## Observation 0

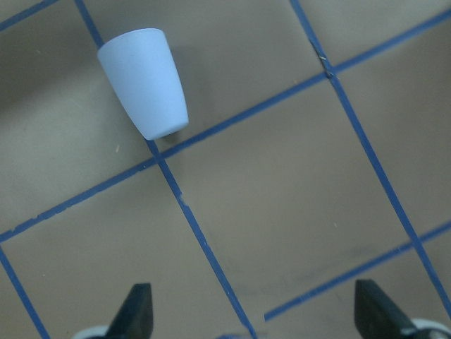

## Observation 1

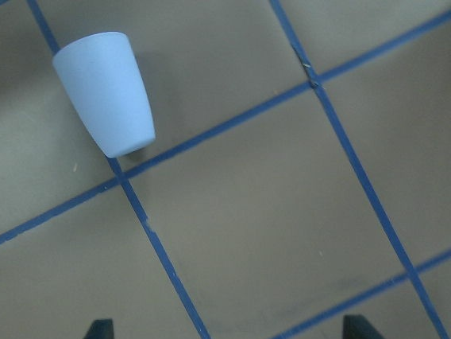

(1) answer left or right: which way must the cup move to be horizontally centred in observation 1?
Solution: right
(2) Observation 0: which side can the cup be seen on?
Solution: left
